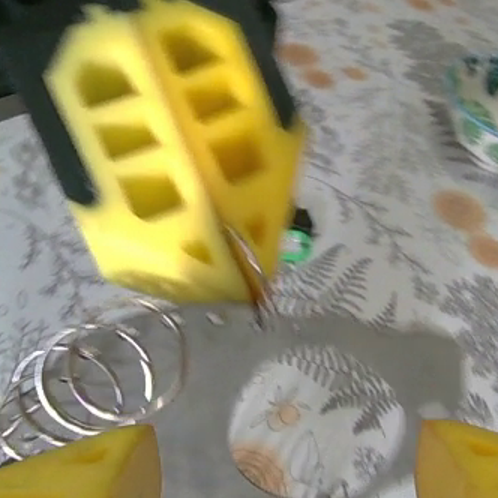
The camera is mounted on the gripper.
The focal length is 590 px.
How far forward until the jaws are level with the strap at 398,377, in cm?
That'd be 18.7 cm.
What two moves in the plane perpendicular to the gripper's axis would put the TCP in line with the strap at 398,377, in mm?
The gripper should go 64 mm to the right and 139 mm down.
